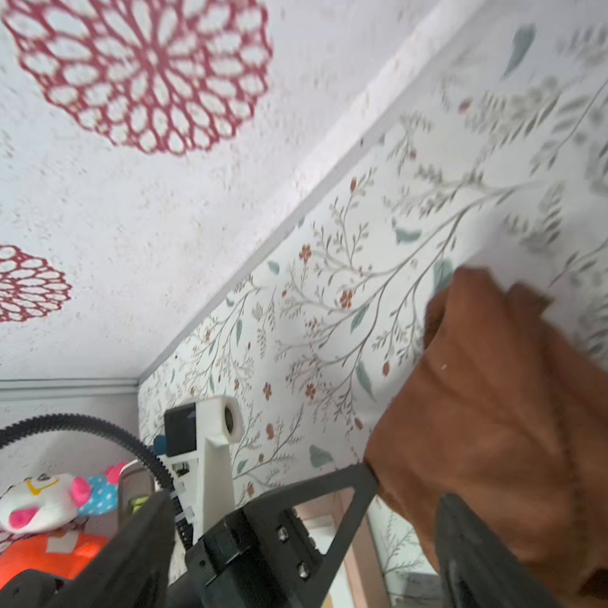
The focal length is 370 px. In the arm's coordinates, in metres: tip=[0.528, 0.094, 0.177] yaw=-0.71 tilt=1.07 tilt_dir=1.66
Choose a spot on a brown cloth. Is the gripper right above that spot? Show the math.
Brown cloth: at (510, 427)
Where the gripper would land: (524, 460)
Error right in the picture ~ -0.006 m
Error up in the picture ~ 0.013 m
Picture right, in the arm's axes = (cos(yaw), sin(yaw)) = (cos(-0.71), sin(-0.71)) = (0.758, -0.652)
Picture up, in the arm's axes = (-sin(yaw), cos(yaw)) = (0.652, 0.758)
Move = error right * picture right + error up * picture up = -0.006 * (0.758, -0.652) + 0.013 * (0.652, 0.758) = (0.004, 0.014) m
Target = tip + move = (0.528, 0.094) + (0.004, 0.014) = (0.532, 0.108) m
Distance to move = sqrt(0.004**2 + 0.014**2) = 0.015 m
Lined up (within 0.02 m)? 0.015 < 0.02, so yes
